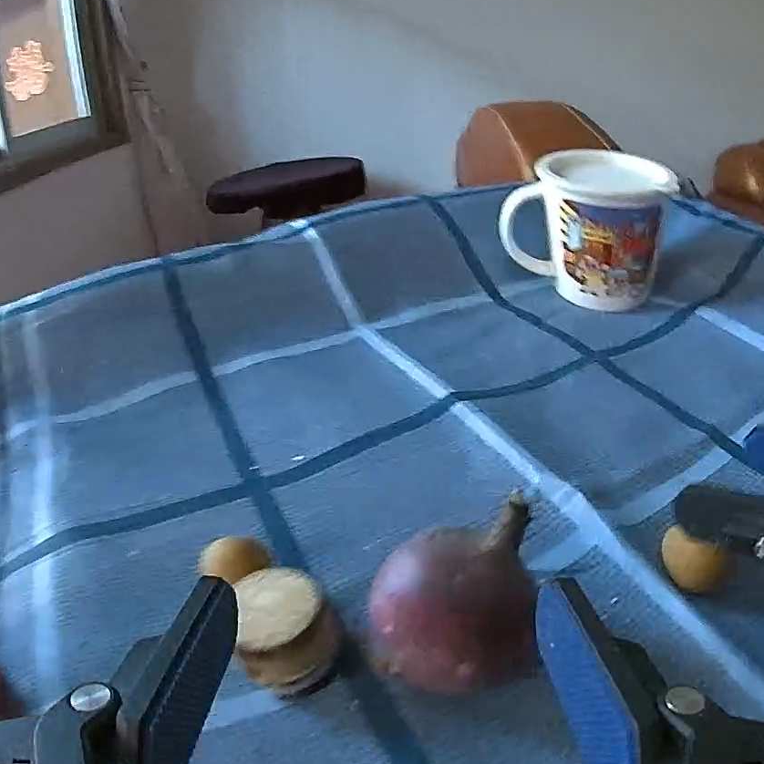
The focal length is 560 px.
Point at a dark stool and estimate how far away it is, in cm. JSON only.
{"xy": [287, 186], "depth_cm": 184.9}
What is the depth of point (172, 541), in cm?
22.3
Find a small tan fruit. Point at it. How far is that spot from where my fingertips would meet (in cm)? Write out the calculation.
Where the fingertips would meet: at (381, 586), depth ≈ 13.1 cm
Small tan fruit: at (232, 557), depth ≈ 19.0 cm
Forward = object depth − fingertip depth = 19.0 − 13.1 = 5.9 cm
Right of the fingertips ≈ -5.2 cm
Down from the fingertips ≈ 0.6 cm
Total distance = √(forward² + right² + down²) = √(5.9² + (-5.2)² + 0.6²) = 7.9 cm
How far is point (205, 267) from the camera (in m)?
0.36
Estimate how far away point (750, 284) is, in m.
0.33
